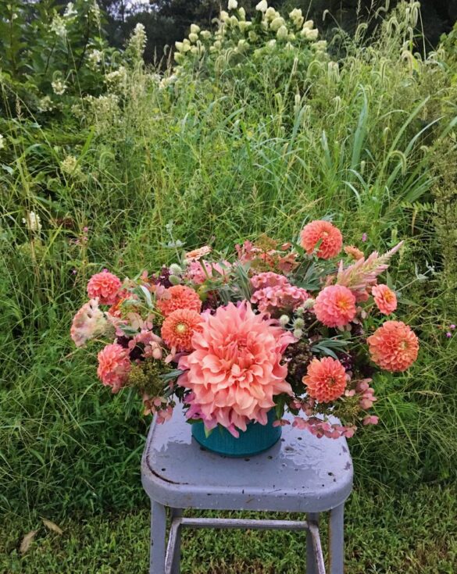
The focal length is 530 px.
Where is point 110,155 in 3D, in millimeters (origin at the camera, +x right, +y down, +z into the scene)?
(-469, -525, 2127)

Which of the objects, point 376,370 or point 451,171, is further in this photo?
point 451,171

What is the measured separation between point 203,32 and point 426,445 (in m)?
3.43

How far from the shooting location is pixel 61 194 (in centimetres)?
216

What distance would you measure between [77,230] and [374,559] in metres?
1.62

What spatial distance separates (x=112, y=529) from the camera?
1851 mm

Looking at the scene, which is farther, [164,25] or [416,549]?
[164,25]

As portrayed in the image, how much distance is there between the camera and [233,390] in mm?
839

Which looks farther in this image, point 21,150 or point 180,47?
point 180,47

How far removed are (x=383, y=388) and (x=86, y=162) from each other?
5.01 feet

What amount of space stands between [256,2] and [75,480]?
15.5 metres

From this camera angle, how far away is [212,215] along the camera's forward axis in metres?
2.21

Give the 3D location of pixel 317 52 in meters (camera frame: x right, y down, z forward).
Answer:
(0.59, -1.54, 3.52)

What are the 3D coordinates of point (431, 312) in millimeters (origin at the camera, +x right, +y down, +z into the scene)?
(760, 96, 2002)

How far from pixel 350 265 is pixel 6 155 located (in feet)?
5.96

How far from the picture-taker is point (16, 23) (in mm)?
2527

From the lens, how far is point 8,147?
2320 millimetres

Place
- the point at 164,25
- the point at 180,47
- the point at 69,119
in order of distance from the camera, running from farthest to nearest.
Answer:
the point at 164,25
the point at 180,47
the point at 69,119

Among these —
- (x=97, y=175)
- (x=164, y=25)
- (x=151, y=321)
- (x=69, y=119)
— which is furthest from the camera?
(x=164, y=25)

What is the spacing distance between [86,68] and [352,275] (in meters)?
2.36

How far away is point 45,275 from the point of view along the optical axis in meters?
1.93

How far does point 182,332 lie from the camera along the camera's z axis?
2.97ft

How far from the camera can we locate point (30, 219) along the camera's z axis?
1.92 meters
